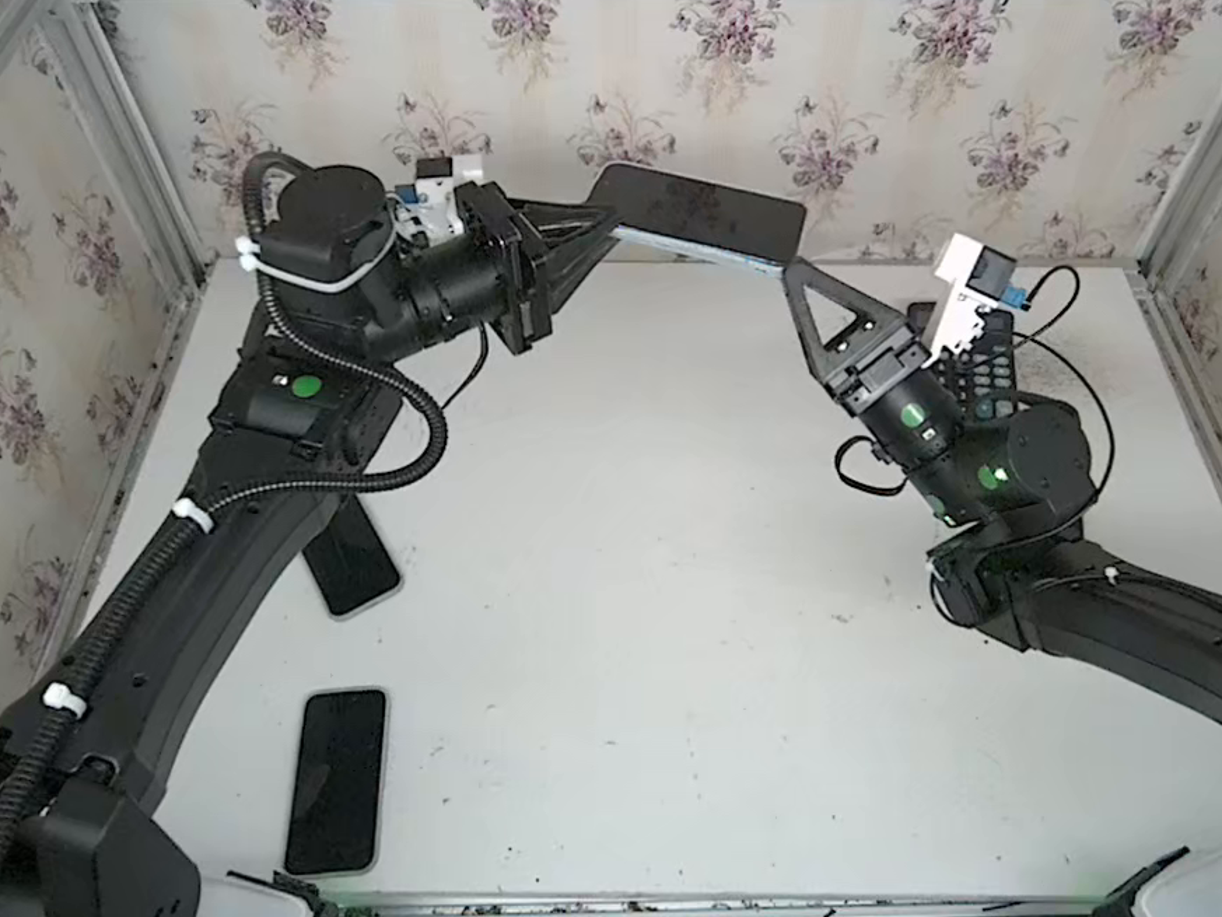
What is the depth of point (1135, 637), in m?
0.562
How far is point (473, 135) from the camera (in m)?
1.168
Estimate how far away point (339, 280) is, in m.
0.532
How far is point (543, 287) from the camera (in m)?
0.634
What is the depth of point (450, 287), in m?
0.610
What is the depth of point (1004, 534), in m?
0.636
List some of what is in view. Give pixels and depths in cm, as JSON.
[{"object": "black phone", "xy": [335, 801], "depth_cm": 82.0}]
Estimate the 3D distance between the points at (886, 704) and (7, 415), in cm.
83.1
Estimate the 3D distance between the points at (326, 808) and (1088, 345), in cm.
92.6
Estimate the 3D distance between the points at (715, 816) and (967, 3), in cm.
82.7
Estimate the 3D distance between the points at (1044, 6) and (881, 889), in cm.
85.6
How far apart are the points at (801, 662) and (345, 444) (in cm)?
53.2
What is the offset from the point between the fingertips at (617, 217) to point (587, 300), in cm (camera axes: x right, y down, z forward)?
-2.0, 5.6, -1.4
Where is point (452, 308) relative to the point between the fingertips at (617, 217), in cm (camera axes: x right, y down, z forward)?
-9.7, 6.5, -7.2
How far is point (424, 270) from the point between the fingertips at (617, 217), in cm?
14.1
